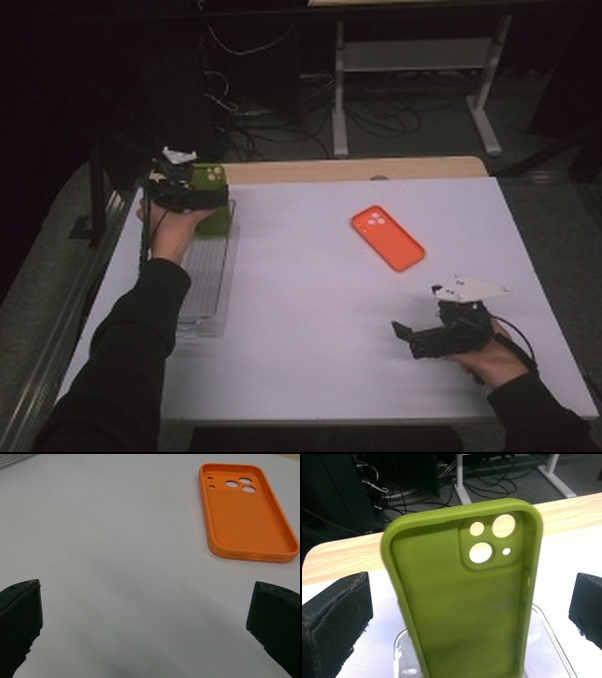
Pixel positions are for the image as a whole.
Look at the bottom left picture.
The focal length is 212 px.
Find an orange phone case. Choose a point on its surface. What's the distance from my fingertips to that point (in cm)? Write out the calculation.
Where the fingertips would meet: at (140, 582), depth ≈ 11.2 cm
Orange phone case: at (248, 512), depth ≈ 22.2 cm
Forward = object depth - fingertip depth = 22.2 - 11.2 = 11.0 cm
Right of the fingertips ≈ 12.3 cm
Down from the fingertips ≈ -6.8 cm
Distance = √(forward² + right² + down²) = √(11.0² + 12.3² + (-6.8)²) = 17.8 cm
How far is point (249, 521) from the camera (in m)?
0.213
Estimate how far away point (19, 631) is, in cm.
7.2
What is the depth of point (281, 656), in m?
0.074
